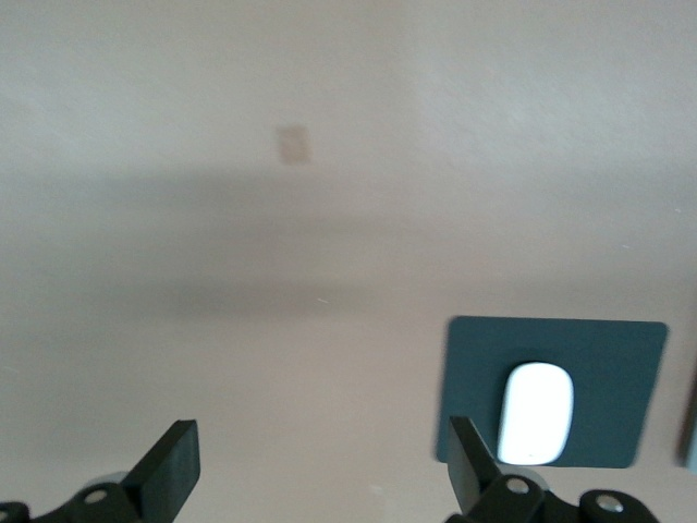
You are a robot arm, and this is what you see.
In the photo, the white mouse is found to the right of the gripper.
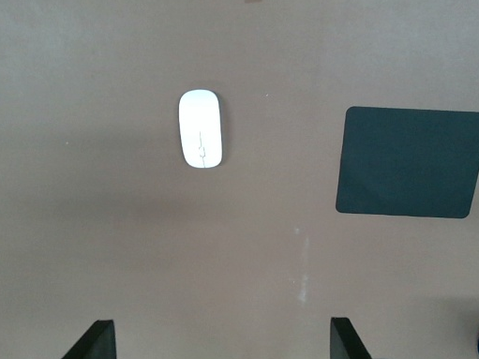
In the photo, the white mouse located at (200, 104) is found to the left of the gripper.
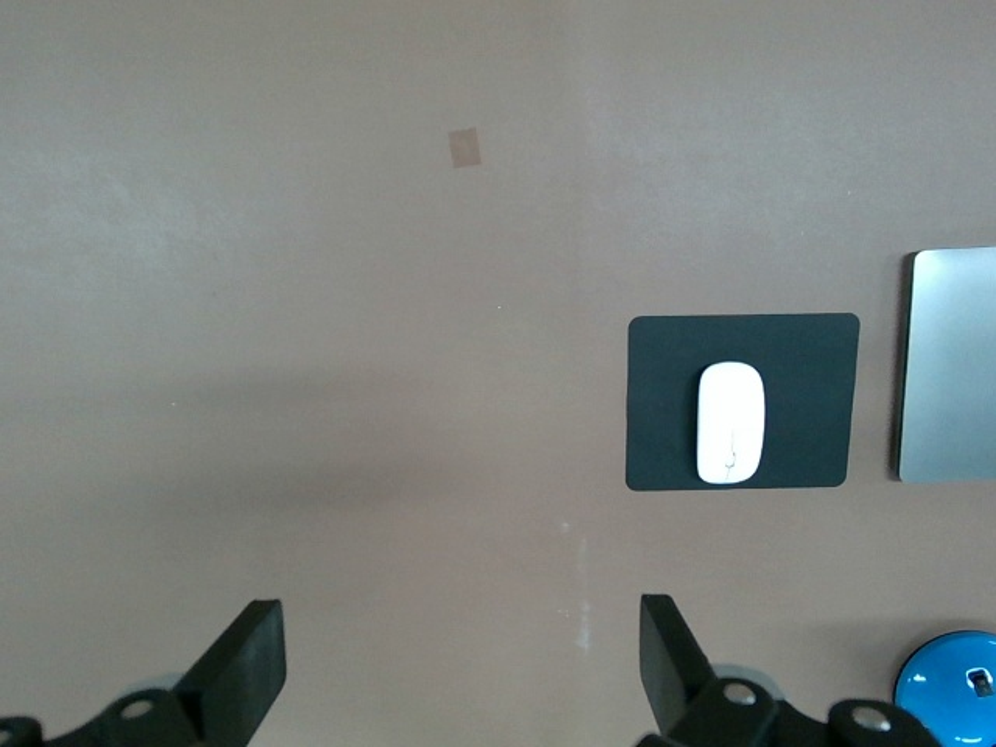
In the photo, the white mouse is found to the right of the gripper.
